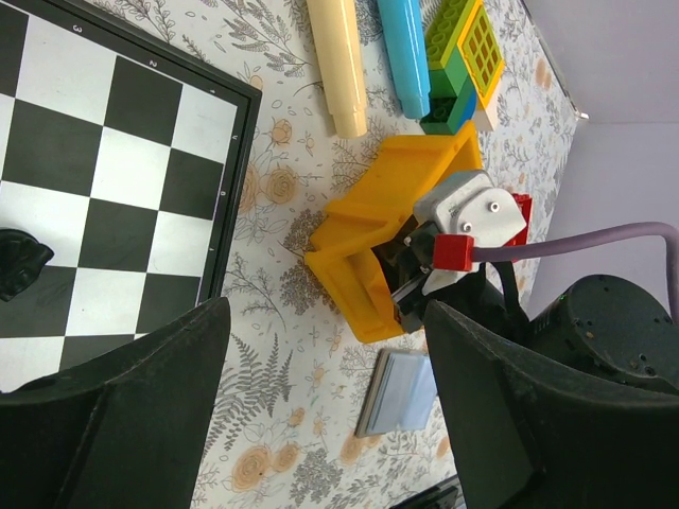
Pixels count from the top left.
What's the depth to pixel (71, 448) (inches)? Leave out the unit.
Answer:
2
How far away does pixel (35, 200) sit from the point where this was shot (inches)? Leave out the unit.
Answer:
7
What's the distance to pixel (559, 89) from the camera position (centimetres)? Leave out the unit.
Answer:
72
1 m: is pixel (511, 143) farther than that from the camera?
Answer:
No.
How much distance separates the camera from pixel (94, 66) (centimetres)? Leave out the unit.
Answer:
19
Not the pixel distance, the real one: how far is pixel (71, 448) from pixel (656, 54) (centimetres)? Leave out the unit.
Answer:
83
